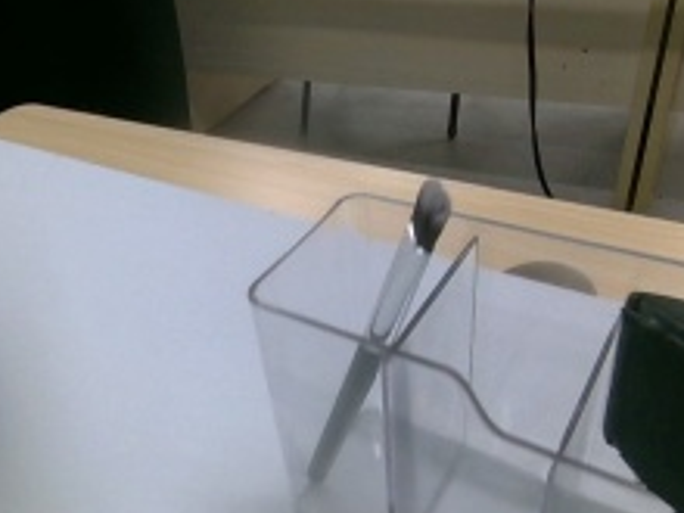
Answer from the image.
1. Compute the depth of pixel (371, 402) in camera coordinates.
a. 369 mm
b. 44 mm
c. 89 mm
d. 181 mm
d
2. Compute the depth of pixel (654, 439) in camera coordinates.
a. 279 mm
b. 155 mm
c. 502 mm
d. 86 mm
d
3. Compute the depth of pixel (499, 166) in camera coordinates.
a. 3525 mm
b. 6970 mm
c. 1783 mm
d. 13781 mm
c
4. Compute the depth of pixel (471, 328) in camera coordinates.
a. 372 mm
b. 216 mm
b
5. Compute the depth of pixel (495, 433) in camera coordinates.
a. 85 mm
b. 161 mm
b
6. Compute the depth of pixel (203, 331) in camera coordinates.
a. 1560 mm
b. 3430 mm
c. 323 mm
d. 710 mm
c
